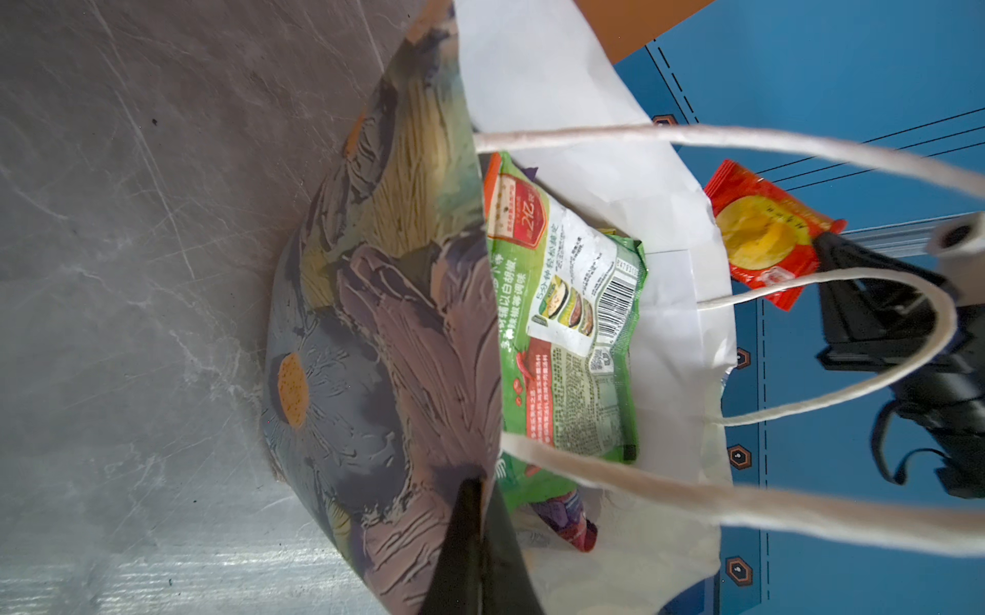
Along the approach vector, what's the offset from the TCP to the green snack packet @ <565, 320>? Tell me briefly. Around 7.9 centimeters forward.
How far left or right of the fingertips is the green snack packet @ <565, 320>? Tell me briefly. 3.9 centimeters right, roughly.
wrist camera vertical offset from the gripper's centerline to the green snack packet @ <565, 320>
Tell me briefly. Looks like 0.8 centimeters up.
